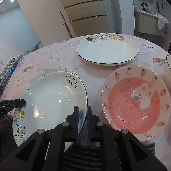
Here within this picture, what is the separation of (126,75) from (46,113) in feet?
0.633

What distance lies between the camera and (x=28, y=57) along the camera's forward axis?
1.428 feet

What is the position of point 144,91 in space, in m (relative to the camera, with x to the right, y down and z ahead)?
(0.121, 0.011, 0.134)

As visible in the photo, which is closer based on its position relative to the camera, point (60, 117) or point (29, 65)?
point (60, 117)

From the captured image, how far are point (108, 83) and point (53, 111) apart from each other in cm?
12.9

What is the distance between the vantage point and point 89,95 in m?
0.179

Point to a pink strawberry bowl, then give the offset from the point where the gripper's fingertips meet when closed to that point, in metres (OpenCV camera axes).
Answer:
[135, 102], offset (0.106, -0.007, 0.008)

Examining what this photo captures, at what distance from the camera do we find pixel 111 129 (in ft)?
0.227

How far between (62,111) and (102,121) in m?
0.085

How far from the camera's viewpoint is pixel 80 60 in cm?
25.4

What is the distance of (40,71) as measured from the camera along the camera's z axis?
0.284 m

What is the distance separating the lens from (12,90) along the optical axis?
287 millimetres

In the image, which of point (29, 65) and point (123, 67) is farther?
point (29, 65)

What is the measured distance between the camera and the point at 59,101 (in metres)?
0.172

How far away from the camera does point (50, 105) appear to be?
0.175 m

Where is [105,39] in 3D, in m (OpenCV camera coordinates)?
(0.082, -0.191, 0.287)

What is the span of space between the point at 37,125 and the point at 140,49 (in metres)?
0.413

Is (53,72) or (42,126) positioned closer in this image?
(42,126)
